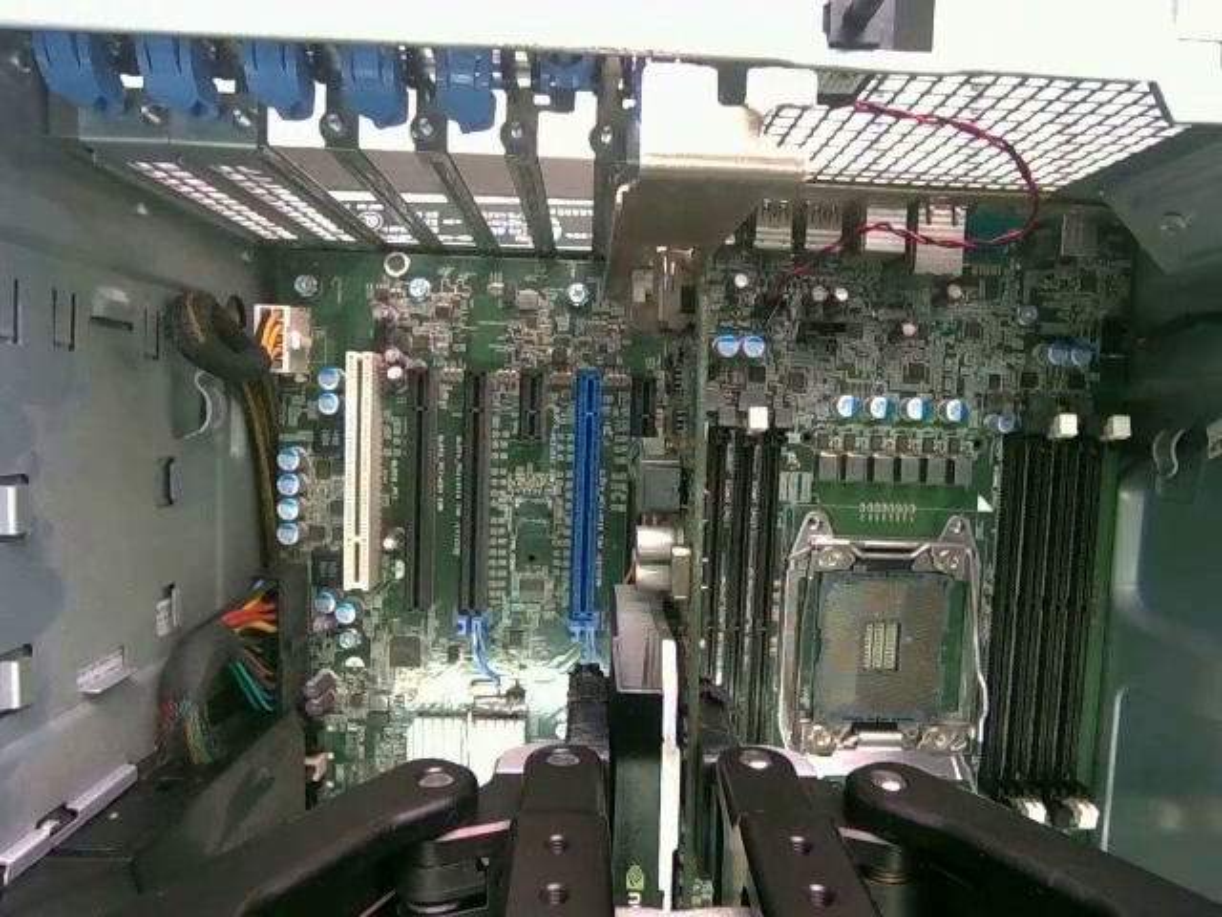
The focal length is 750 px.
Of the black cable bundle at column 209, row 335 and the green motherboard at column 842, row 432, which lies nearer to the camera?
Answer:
black cable bundle
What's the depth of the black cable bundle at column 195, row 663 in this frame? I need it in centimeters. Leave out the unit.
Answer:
22.2
